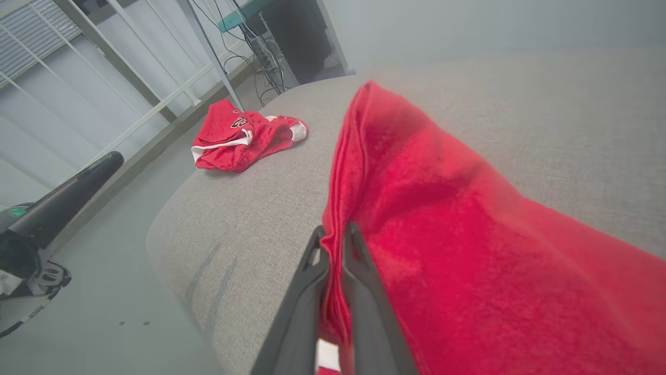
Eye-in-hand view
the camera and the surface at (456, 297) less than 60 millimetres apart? Nope.
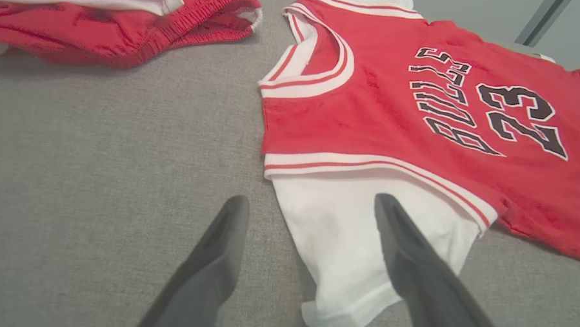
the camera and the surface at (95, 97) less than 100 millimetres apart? Nope.
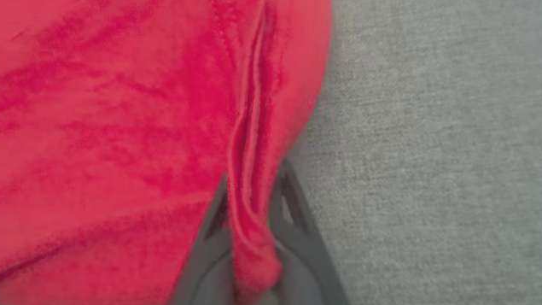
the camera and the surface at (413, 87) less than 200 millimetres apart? Yep.
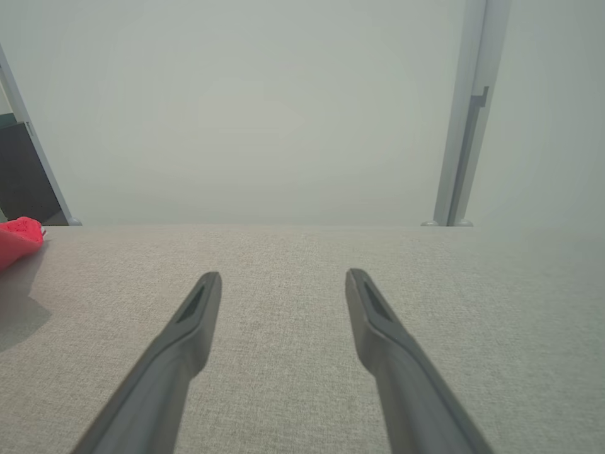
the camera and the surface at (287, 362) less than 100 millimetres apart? Nope.
